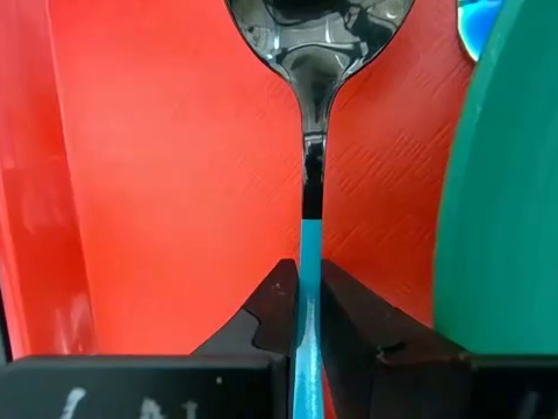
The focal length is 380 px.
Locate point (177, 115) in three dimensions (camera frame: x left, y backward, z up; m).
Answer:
(0.034, -0.123, 0.031)

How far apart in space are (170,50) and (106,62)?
2.6 cm

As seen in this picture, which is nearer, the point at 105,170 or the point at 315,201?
the point at 315,201

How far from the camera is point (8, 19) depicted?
12.1cm

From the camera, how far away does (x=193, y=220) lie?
0.416 feet

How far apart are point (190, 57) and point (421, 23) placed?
0.07m

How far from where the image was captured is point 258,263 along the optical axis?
4.79 inches

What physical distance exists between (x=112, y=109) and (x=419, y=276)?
0.374ft

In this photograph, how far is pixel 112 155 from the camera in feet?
0.43

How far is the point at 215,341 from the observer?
2.42 inches

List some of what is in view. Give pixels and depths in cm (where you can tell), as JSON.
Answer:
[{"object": "spoon", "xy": [313, 70], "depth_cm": 8.5}, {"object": "bowl", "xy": [555, 186]}, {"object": "tray floor", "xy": [161, 175], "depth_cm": 12.8}]

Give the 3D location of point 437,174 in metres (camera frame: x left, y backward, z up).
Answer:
(-0.043, -0.104, 0.010)

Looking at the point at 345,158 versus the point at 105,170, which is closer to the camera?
the point at 345,158

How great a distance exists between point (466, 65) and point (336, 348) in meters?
0.08

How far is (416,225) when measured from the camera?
0.11 meters

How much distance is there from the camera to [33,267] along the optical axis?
129 mm

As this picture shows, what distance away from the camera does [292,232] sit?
11.7 cm

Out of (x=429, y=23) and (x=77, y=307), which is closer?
(x=429, y=23)
